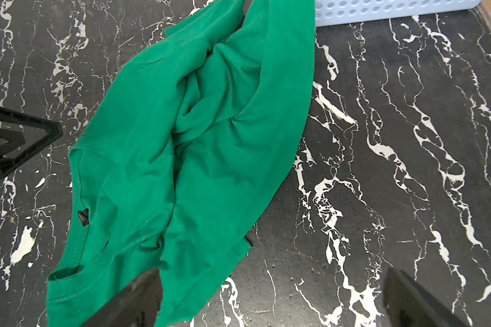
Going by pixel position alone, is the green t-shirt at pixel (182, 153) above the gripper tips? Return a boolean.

True.

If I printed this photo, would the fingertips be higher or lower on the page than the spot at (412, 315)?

Higher.

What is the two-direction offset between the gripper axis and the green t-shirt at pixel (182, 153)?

Left by 11.7 cm and down by 5.4 cm.

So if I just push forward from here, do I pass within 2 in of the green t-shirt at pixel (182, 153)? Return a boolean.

False

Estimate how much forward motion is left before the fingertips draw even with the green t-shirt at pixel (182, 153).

Approximately 20.4 cm.

